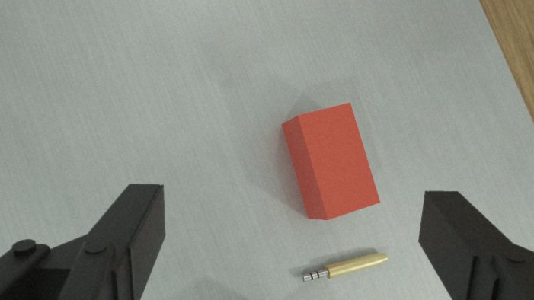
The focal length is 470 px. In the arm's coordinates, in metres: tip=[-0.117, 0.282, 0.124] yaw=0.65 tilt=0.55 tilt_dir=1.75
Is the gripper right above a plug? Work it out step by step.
Plug: at (346, 266)
Spot straight below the gripper: (227, 211)
Gap right in the image: about 0.062 m
Gap up in the image: about -0.026 m
Image right, in the arm's axes = (cos(yaw), sin(yaw)) = (cos(0.65), sin(0.65)) = (0.796, 0.605)
Image up, in the arm's axes = (-sin(yaw), cos(yaw)) = (-0.605, 0.796)
Move = gap right * image right + gap up * image up = 0.062 * (0.796, 0.605) + (-0.026) * (-0.605, 0.796) = (0.065, 0.017) m
New position = tip + move = (-0.117, 0.282) + (0.065, 0.017) = (-0.052, 0.299) m
Length of the move = sqrt(0.065^2 + 0.017^2) = 0.067 m
Lined up (within 0.02 m)? 0.067 >= 0.02, so no
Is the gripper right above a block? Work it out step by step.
Block: at (330, 162)
Spot straight below the gripper: (227, 211)
Gap right in the image: about 0.044 m
Gap up in the image: about 0.025 m
Image right, in the arm's axes = (cos(yaw), sin(yaw)) = (cos(0.65), sin(0.65)) = (0.796, 0.605)
Image up, in the arm's axes = (-sin(yaw), cos(yaw)) = (-0.605, 0.796)
Move = gap right * image right + gap up * image up = 0.044 * (0.796, 0.605) + 0.025 * (-0.605, 0.796) = (0.020, 0.047) m
New position = tip + move = (-0.117, 0.282) + (0.020, 0.047) = (-0.097, 0.329) m
Length of the move = sqrt(0.020^2 + 0.047^2) = 0.051 m
Lined up (within 0.02 m)? 0.051 >= 0.02, so no
